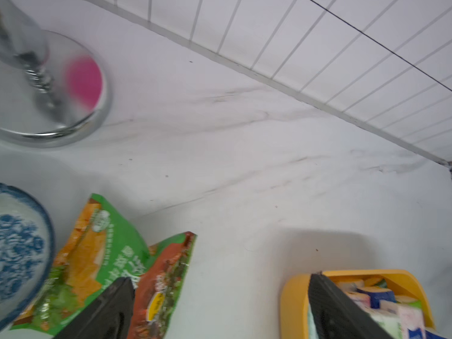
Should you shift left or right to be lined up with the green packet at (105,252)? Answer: left
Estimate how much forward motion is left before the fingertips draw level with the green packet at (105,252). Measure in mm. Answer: 75
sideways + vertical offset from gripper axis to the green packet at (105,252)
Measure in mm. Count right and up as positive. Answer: (-103, -64)
